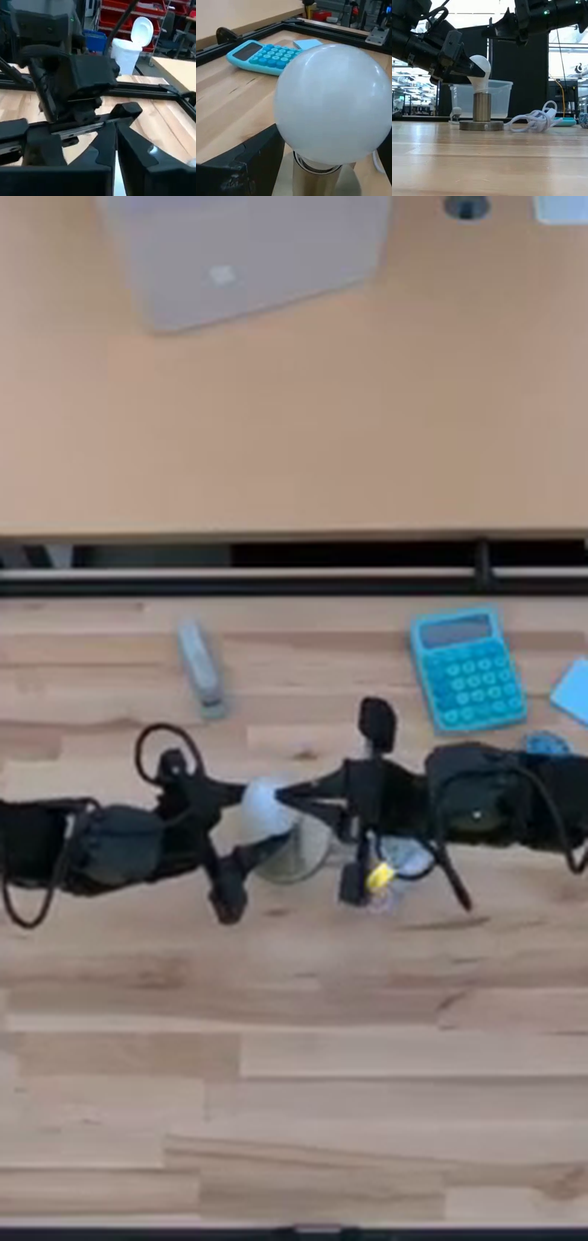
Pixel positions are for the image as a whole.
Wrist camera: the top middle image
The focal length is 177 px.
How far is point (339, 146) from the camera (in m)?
0.074
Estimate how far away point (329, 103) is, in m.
0.071
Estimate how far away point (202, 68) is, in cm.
36.6
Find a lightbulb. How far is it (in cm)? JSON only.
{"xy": [335, 103], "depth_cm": 7.1}
